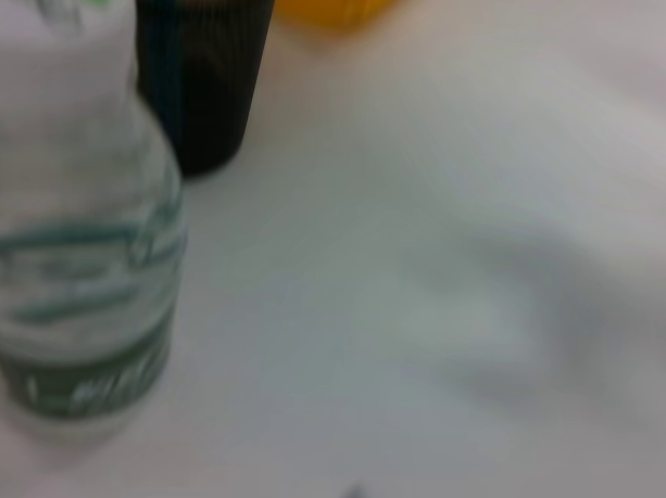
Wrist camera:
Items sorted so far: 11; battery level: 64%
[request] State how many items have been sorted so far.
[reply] 11 items
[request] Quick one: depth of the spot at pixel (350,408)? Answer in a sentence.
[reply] From where the picture was taken, the spot at pixel (350,408) is about 26.8 cm away.
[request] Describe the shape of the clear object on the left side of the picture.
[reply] Rounded, roughly cylindrical
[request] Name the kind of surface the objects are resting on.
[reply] A plain white surface
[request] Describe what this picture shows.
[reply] A blurry close view shows a clear bottle with a green label at the left of a white surface, with part of a dark container and something orange-yellow behind it.
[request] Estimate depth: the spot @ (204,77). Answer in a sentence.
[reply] The depth of the spot @ (204,77) is 25.4 cm.
